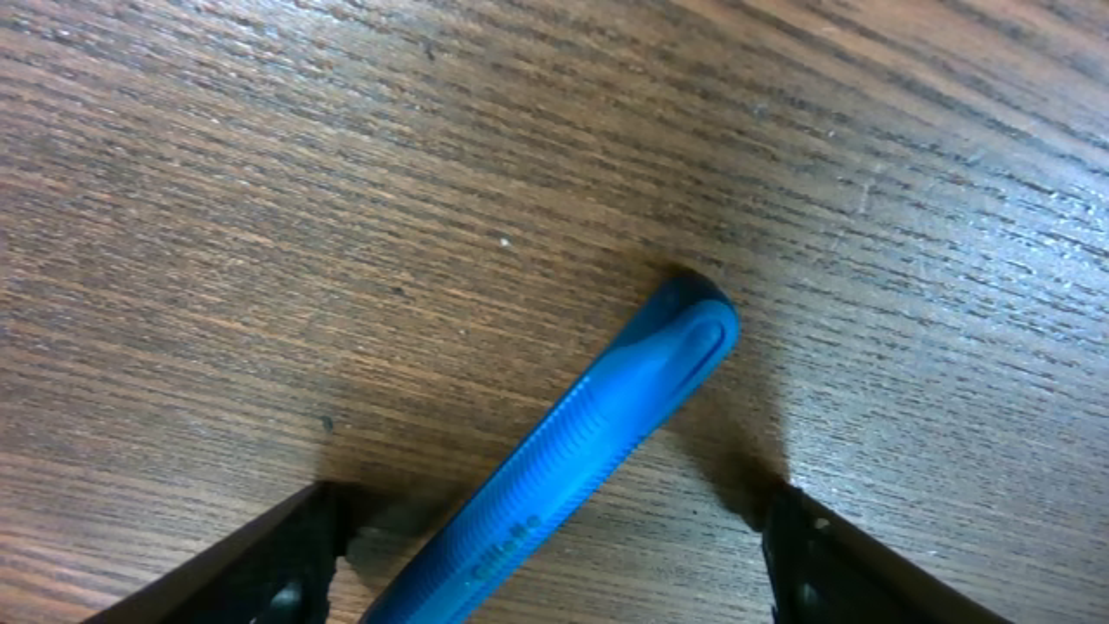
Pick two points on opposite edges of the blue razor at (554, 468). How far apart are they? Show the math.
Real span ≈ 1.2 cm
Edges: (524, 441), (587, 498)
Span in the image = √((587 - 524)² + (498 - 441)²) = 85 px
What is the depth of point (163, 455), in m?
0.09
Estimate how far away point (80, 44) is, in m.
0.06
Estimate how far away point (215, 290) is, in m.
0.08
